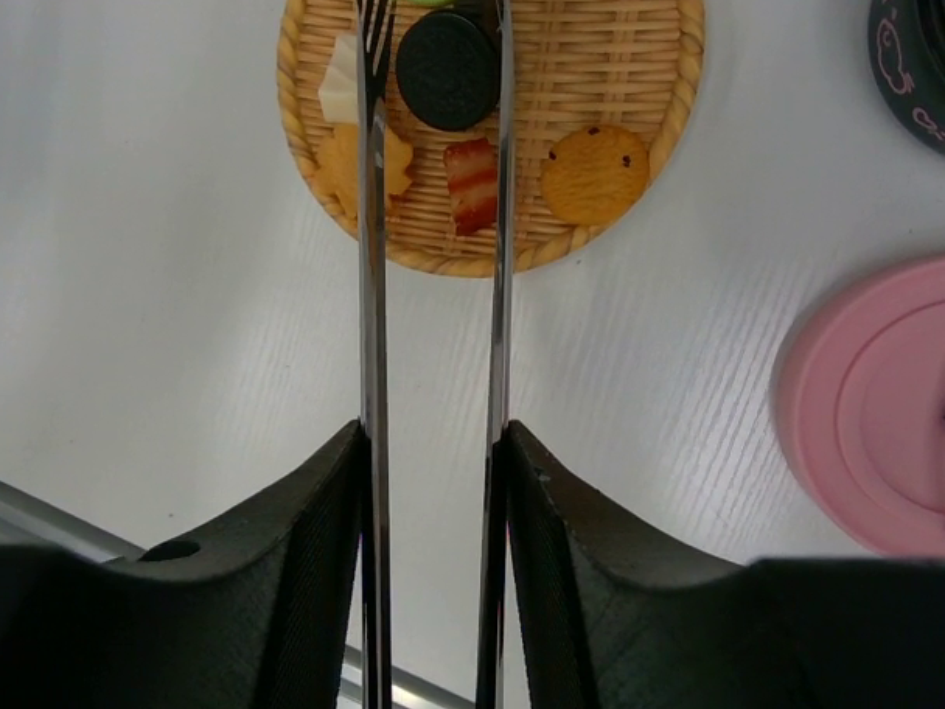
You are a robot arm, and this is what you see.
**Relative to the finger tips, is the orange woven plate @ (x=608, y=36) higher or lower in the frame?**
Higher

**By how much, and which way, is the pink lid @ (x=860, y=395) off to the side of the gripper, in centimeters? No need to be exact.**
16 cm right

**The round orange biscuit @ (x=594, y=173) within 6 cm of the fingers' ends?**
No

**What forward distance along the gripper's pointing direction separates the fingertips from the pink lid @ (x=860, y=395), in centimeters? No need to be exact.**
5 cm

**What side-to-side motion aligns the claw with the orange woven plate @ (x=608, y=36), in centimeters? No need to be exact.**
7 cm right

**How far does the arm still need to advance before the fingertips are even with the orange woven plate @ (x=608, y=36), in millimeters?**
170 mm

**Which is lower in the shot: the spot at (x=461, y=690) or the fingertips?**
The spot at (x=461, y=690)

